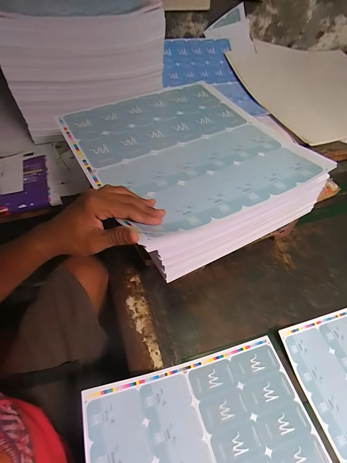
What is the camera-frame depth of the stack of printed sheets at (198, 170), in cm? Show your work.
Opposite edges: (149, 255), (336, 163)
Physical size parallel to the image plane ≈ 41.8 cm
Size in pixels = sqrt((336 - 149)^2 + (255 - 163)^2) = 208 px
Focal length ≈ 260 px
Depth = focal length * physical size / size in pixels = 260 * 41.8 / 208 = 52.2 cm
